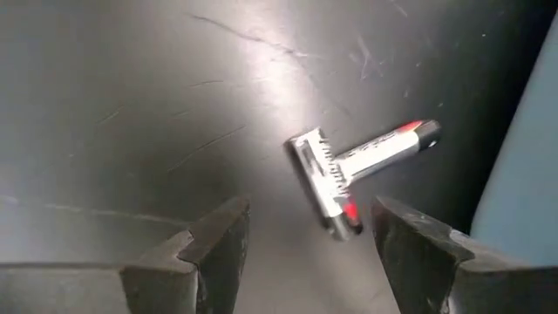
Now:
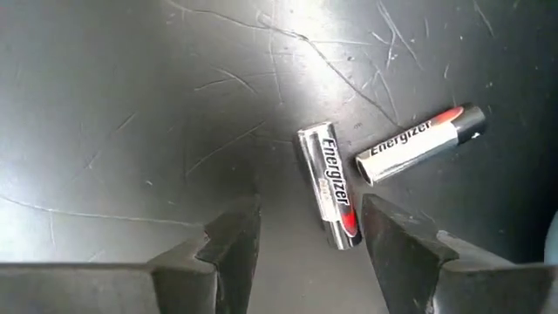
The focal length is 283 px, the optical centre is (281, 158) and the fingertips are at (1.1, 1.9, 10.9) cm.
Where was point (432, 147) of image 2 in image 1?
[397, 152]
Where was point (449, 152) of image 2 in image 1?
[410, 157]
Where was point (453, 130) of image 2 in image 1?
[416, 137]
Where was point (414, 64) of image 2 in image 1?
[382, 83]
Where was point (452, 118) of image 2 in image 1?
[414, 128]
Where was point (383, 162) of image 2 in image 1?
[356, 164]
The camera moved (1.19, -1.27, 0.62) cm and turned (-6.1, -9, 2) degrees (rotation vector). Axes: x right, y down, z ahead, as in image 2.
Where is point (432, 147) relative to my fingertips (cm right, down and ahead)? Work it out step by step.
Match in image 1: (397, 152)
Lens distortion: small
Without the rotation = (397, 152) rotated by (6.1, 9, -2) degrees = (454, 115)
Parallax in y = 115 - 147 = -32 px
Pixels from centre = 115 - 158 = -43 px
Depth = (focal length * move down - pixels from centre * move ahead) / parallax = (283 * (-1.27) - (-43) * 0.62) / (-32) = (-359.41 - (-26.66)) / (-32) = -332.75 / (-32) = 10.4 cm
Right of the camera = (x - centre x) * depth / focal length = (432 - 281) * 10.4 / 283 = 5.5 cm
Down from the camera = (y - centre y) * depth / focal length = (147 - 158) * 10.4 / 283 = -0.4 cm
From the fingertips = (right, down, depth) - fingertips = (5.5, -0.4, 10.4) - (1.1, 1.9, 10.9) = (4.4, -2.3, -0.5) cm
Between the fingers? no
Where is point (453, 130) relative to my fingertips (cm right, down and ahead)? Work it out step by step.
Match in image 1: (416, 137)
Lens distortion: small
Without the rotation = (416, 137) rotated by (6.1, 9, -2) degrees = (477, 97)
Parallax in y = 97 - 130 = -33 px
Pixels from centre = 97 - 158 = -61 px
Depth = (focal length * move down - pixels from centre * move ahead) / parallax = (283 * (-1.27) - (-61) * 0.62) / (-33) = (-359.41 - (-37.82)) / (-33) = -321.59 / (-33) = 9.7 cm
Right of the camera = (x - centre x) * depth / focal length = (453 - 281) * 9.7 / 283 = 5.9 cm
Down from the camera = (y - centre y) * depth / focal length = (130 - 158) * 9.7 / 283 = -1.0 cm
From the fingertips = (right, down, depth) - fingertips = (5.9, -1.0, 9.7) - (1.1, 1.9, 10.9) = (4.8, -2.9, -1.2) cm
Between the fingers? no
